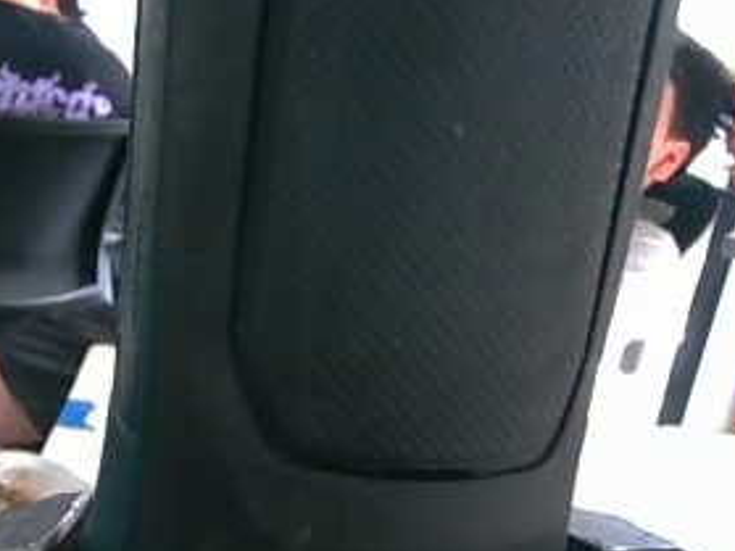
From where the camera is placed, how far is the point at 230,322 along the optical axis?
65mm

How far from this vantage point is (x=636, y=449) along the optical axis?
0.69 meters

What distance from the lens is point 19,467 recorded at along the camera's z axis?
27.0 cm

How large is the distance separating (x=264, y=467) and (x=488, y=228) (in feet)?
0.07

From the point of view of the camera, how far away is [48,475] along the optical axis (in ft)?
0.88

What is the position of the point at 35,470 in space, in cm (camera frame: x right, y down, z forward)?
(-9.0, 5.3, 27.0)

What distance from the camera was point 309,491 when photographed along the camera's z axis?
0.07 metres

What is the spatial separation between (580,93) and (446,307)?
1.5 centimetres

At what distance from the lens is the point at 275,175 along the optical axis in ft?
0.21

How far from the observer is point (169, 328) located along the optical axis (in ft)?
0.22

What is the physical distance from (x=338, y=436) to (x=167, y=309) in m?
0.01

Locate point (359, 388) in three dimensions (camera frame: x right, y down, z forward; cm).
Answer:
(0.0, 0.7, 6.5)

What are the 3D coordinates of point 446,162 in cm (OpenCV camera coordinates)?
(0.5, -0.7, 6.4)

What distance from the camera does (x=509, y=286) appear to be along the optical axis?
67mm

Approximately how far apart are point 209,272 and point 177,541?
0.02m

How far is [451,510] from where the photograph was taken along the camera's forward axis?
6.9cm
